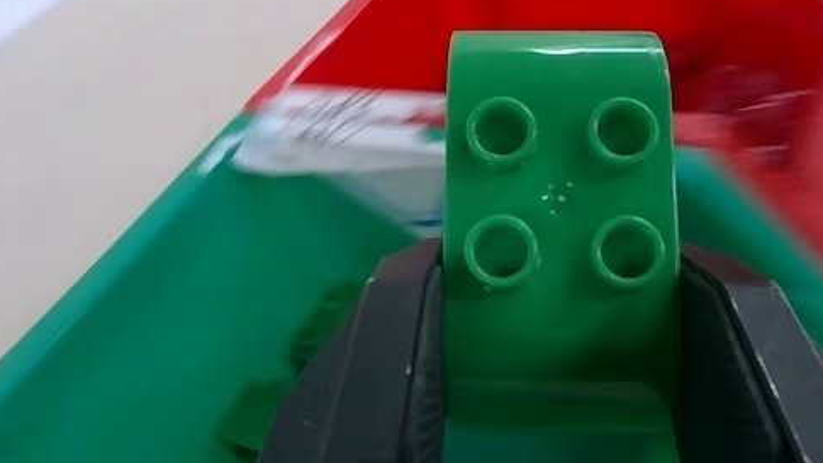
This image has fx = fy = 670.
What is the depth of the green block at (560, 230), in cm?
8.9
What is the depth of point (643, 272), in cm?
8.2
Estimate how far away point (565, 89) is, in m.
0.088
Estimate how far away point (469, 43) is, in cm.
9.2
